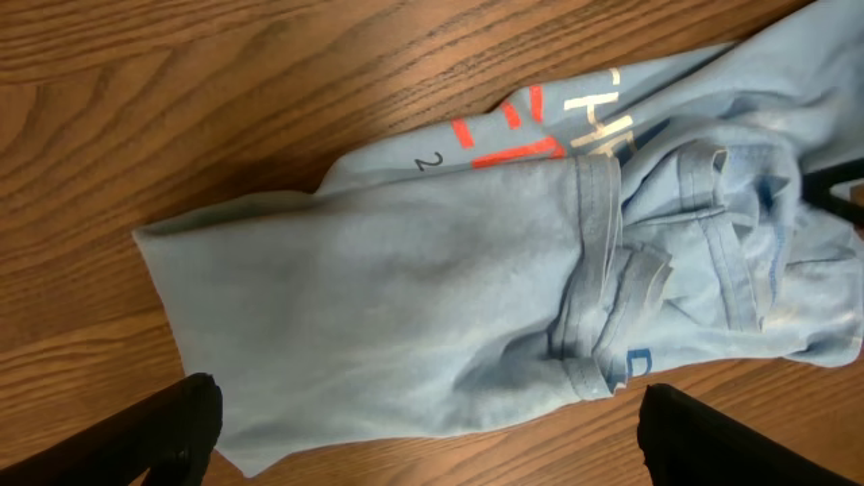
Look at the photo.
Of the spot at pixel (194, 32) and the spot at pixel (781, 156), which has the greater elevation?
the spot at pixel (781, 156)

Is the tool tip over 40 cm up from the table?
no

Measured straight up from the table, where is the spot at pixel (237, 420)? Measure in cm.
2.2 cm

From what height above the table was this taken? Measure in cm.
24.0 cm

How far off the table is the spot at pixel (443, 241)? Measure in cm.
1.7 cm

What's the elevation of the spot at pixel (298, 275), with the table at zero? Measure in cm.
2.4 cm

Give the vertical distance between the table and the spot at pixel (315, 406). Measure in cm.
2.1 cm

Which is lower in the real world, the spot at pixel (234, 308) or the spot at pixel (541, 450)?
the spot at pixel (541, 450)

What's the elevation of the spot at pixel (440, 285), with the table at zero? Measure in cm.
2.3 cm

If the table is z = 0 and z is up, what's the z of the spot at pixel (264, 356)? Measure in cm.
2.4 cm

